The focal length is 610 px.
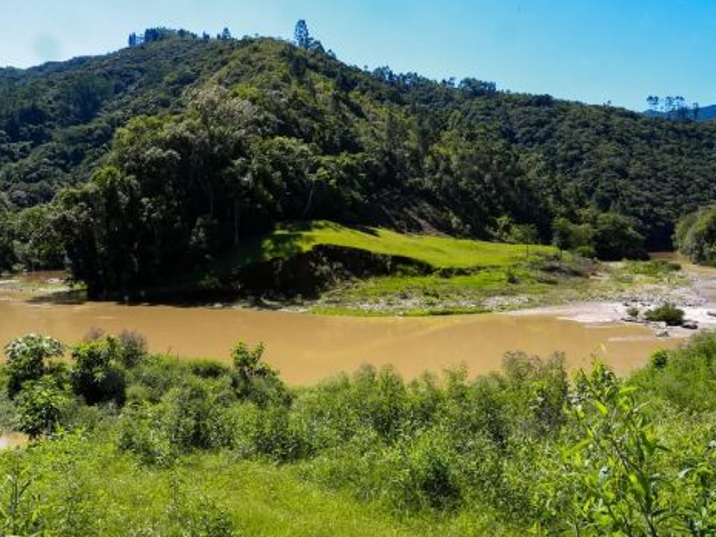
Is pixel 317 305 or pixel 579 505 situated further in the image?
pixel 317 305

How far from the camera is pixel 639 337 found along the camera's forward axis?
3187cm

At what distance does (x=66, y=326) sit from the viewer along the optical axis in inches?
1331

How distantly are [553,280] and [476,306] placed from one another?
1252 cm

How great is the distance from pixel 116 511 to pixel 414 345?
77.0ft

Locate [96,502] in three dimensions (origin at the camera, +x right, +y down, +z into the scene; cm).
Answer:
(-350, 313, 789)

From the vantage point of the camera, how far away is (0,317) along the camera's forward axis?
35853 mm

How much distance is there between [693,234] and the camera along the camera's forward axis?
83176 mm

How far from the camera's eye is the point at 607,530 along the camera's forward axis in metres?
2.44

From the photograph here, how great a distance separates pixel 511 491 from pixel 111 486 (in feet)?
19.0

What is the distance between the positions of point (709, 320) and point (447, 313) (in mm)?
14445

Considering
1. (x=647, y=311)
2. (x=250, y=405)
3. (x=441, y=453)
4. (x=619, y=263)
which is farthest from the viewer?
(x=619, y=263)

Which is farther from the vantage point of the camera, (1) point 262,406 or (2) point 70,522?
(1) point 262,406

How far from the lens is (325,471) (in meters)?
10.3

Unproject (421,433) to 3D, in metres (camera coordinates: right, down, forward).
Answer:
(1.14, 3.03, 11.40)

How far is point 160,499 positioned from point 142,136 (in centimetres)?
4431

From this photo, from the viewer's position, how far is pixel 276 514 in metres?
8.07

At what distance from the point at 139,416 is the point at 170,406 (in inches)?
28.7

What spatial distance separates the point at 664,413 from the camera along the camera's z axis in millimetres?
11592

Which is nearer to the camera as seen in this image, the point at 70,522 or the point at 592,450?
the point at 592,450

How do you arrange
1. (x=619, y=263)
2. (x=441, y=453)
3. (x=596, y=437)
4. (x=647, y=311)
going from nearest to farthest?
1. (x=596, y=437)
2. (x=441, y=453)
3. (x=647, y=311)
4. (x=619, y=263)

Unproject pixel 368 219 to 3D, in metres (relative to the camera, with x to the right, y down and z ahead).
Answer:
(1.11, -5.58, 68.66)

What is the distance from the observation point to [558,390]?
1361 centimetres
